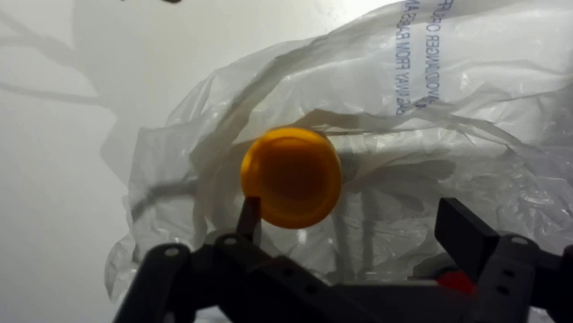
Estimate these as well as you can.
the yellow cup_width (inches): 1.9
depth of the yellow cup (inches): 6.2
